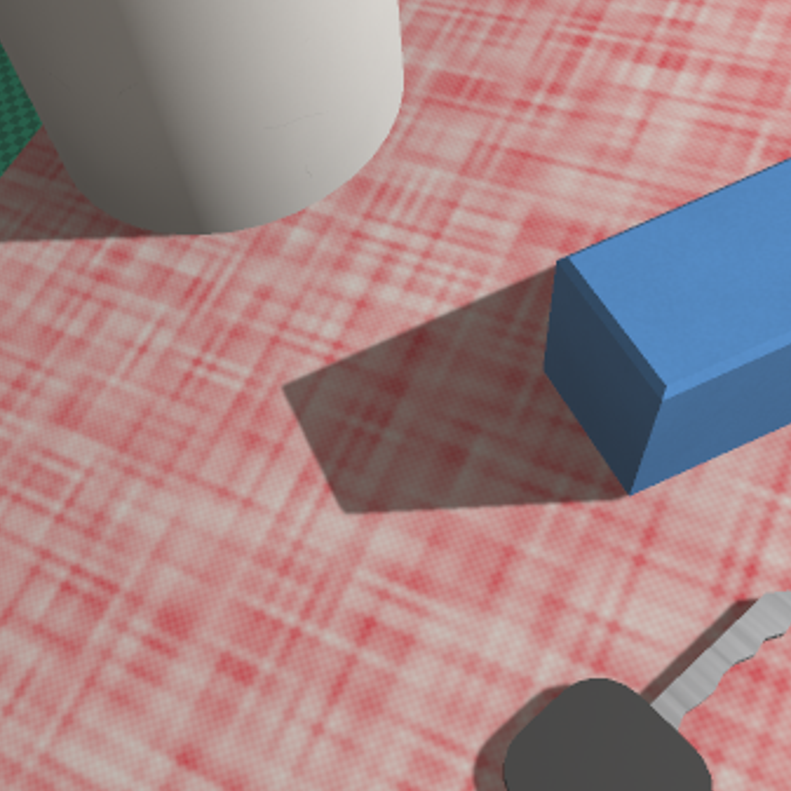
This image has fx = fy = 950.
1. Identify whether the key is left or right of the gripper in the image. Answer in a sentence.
With respect to the fingers, the key is located on the right.
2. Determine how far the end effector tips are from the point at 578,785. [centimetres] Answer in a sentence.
The gap from the gripper tips to the point at 578,785 is around 6.3 cm.
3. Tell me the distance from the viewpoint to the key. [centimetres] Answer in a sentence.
The camera sees the key at a depth of 14.5 cm.
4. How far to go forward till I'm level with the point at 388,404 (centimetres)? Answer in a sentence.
Along the gripper's pointing direction, the point at 388,404 lies ahead of the fingertips by 9.8 cm.
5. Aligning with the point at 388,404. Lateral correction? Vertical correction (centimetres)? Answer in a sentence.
Centering the claw on the point at 388,404 means moving it 1.1 cm right and 0.5 cm up.
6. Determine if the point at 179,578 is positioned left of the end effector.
yes
